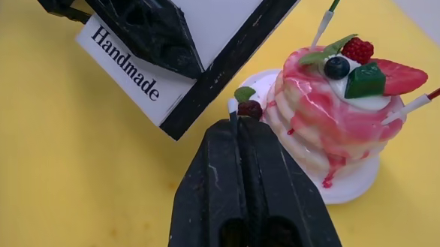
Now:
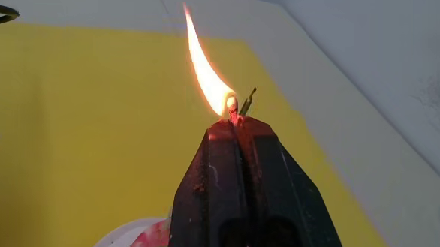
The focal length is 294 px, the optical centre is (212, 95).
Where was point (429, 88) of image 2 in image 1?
out of view
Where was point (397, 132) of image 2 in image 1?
out of view
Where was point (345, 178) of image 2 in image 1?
out of view
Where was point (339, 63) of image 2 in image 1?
out of view
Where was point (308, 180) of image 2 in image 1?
on the gripper
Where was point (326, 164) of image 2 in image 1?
[433, 45]
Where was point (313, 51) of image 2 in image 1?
out of view
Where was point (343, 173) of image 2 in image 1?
out of view
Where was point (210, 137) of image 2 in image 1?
on the gripper
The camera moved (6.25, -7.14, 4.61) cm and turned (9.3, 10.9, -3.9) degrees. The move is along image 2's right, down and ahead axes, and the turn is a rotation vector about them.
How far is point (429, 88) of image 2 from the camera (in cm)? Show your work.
Match in image 1: out of view, so can't triangulate
Depth ≈ 50.9 cm
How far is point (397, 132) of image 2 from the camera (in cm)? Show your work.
Match in image 1: out of view, so can't triangulate
Depth ≈ 54.3 cm
